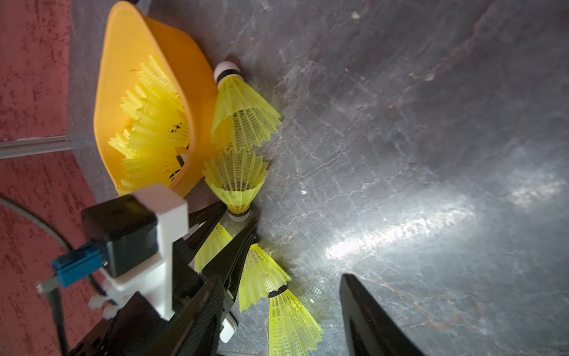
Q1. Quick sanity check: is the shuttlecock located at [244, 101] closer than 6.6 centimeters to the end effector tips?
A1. No

